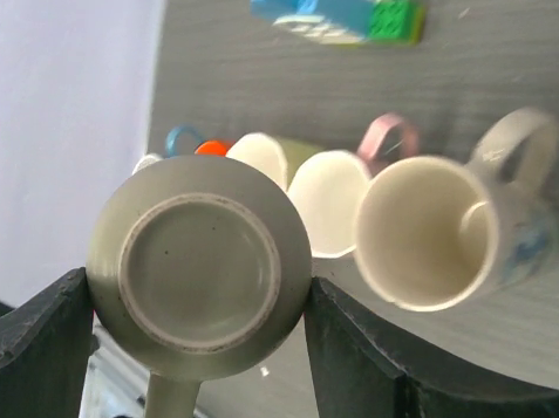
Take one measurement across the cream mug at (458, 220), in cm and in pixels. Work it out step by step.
True span ≈ 13.8 cm
Edges: (357, 264), (542, 185)
Span in pixels = √((542 − 357)² + (264 − 185)²) = 201 px
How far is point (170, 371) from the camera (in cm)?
13.1
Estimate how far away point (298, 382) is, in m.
0.552
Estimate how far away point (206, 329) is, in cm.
12.8
